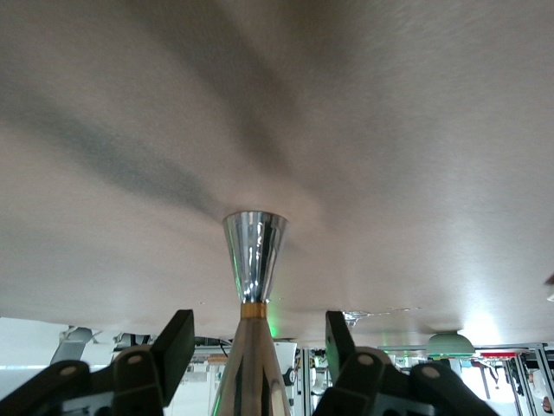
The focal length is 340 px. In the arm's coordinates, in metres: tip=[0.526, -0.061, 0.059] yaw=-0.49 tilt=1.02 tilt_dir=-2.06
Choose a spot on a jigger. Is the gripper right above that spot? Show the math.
Jigger: pixel (252, 285)
Spot straight below the gripper: (258, 338)
Offset right in the picture ≈ -0.005 m
Offset up in the picture ≈ -0.010 m, after correcting for the viewing angle (in raw pixels, the point is above the landing spot)
Picture right, in the arm's axes = (cos(yaw), sin(yaw)) = (cos(-0.49), sin(-0.49)) = (0.882, -0.471)
Picture up, in the arm's axes = (-sin(yaw), cos(yaw)) = (0.471, 0.882)
Move = offset right * picture right + offset up * picture up = -0.005 * (0.882, -0.471) + (-0.010) * (0.471, 0.882) = (-0.009, -0.006) m
New position = tip + move = (0.526, -0.061) + (-0.009, -0.006) = (0.517, -0.067) m
Length of the move = sqrt((-0.009)^2 + (-0.006)^2) = 0.011 m
Lined up (within 0.02 m)? 0.011 < 0.02, so yes
